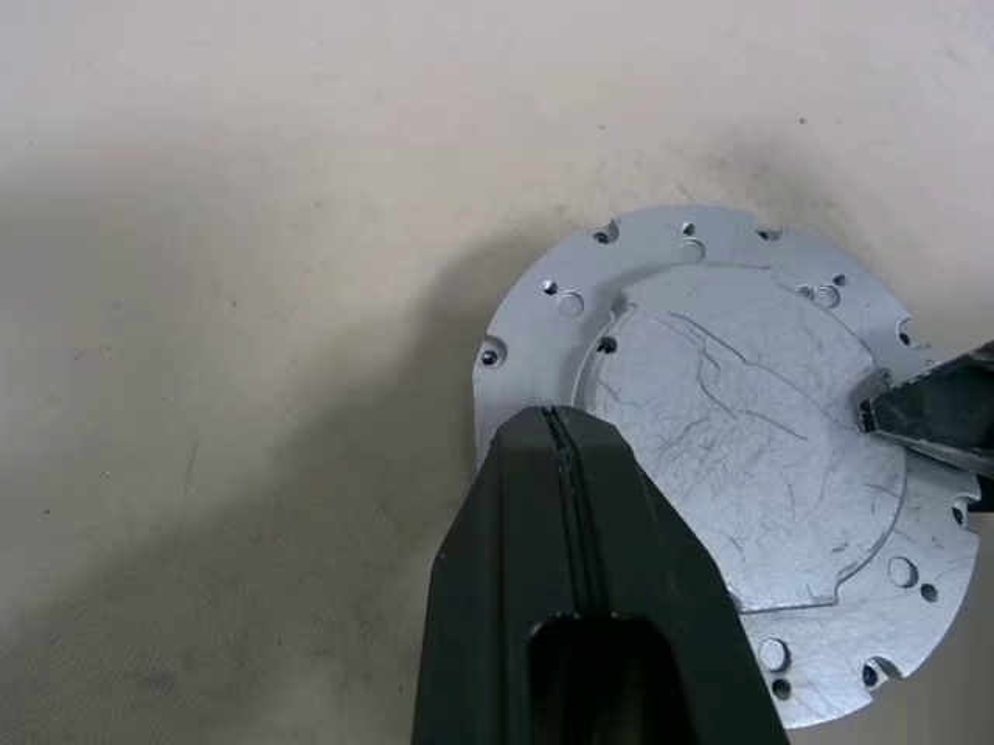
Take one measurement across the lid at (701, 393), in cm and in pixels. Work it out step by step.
Actual size ≈ 9.6 cm
Edges: (540, 258), (959, 609)
Size in pixels = √((959 − 540)² + (609 − 258)²) = 547 px
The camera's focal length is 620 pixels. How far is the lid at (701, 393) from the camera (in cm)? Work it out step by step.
Depth = focal length × actual size / size in pixels = 620 × 9.6 / 547 = 10.9 cm
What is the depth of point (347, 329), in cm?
12.6
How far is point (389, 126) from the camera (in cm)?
15.1
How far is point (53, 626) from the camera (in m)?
0.092
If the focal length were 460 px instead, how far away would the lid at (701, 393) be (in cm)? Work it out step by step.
Depth = focal length × actual size / size in pixels = 460 × 9.6 / 547 = 8.1 cm
